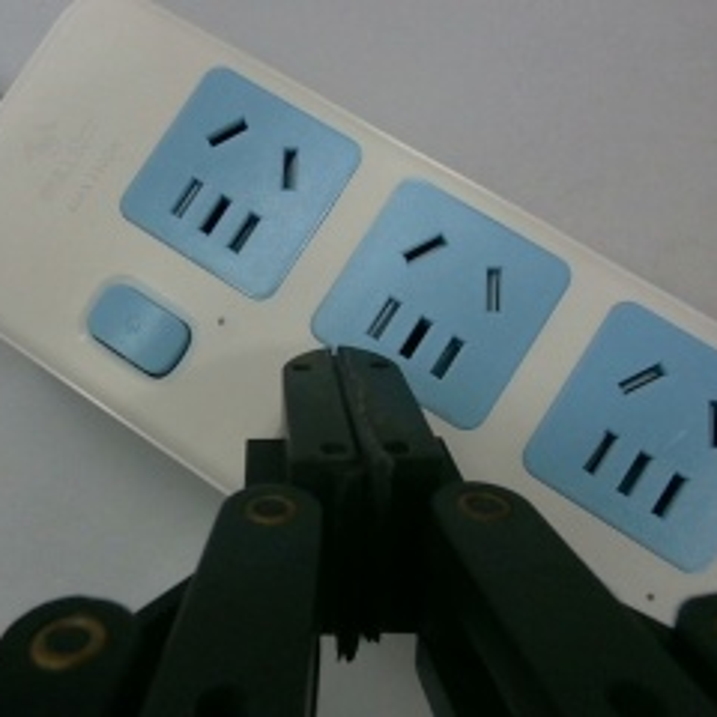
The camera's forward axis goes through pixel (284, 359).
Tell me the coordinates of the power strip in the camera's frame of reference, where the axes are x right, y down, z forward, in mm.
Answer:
(-18, -23, 119)
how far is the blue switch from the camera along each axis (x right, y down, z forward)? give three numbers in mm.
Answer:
(-26, -6, 116)
